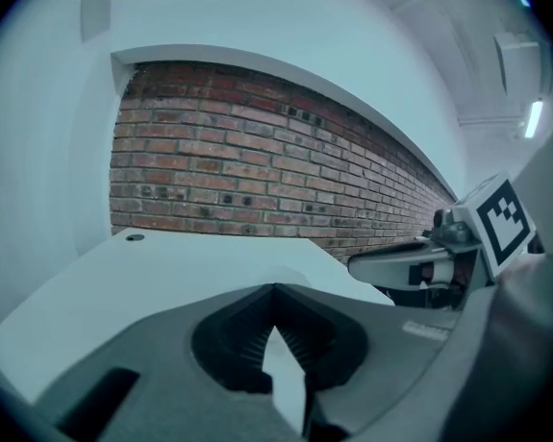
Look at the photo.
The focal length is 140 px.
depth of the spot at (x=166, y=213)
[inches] 18.1 inches
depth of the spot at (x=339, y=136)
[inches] 24.6 inches
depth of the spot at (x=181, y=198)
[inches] 18.4 inches
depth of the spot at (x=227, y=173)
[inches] 19.9 inches
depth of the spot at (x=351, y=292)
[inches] 12.7 inches
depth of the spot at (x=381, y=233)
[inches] 36.1 inches
